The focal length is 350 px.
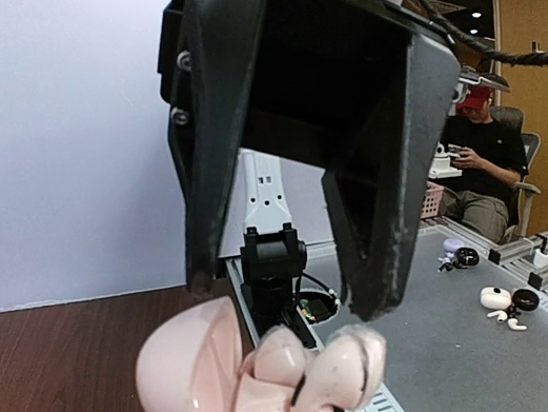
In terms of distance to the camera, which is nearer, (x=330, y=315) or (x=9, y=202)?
(x=330, y=315)

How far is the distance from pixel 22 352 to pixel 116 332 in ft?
0.561

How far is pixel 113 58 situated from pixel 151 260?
38.5 cm

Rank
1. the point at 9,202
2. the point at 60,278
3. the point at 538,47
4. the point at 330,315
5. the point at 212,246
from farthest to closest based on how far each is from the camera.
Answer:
the point at 538,47 → the point at 60,278 → the point at 9,202 → the point at 330,315 → the point at 212,246

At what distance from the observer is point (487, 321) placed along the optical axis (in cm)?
45.3

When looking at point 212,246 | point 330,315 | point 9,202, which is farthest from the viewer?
point 9,202

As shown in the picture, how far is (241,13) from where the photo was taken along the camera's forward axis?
77 mm

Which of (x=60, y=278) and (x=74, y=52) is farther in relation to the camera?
(x=60, y=278)

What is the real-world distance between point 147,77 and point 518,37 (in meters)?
2.539

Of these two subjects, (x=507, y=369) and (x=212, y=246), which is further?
(x=507, y=369)

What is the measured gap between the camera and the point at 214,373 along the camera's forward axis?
6.1cm

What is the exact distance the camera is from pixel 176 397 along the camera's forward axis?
49mm

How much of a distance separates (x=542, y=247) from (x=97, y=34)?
0.986 meters

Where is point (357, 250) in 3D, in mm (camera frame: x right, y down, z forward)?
(23, 12, 94)

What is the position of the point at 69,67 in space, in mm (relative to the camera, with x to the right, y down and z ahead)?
(-360, -249, 526)

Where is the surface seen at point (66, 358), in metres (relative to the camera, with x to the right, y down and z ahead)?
(-0.311, 0.222, 0.431)

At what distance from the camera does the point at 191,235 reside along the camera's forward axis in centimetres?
6.5

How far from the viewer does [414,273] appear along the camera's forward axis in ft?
2.013

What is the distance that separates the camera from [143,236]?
63.8 centimetres

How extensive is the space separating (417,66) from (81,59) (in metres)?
0.622

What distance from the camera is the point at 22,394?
35.3 centimetres

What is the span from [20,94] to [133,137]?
23.9 centimetres

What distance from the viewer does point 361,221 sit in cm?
10.5
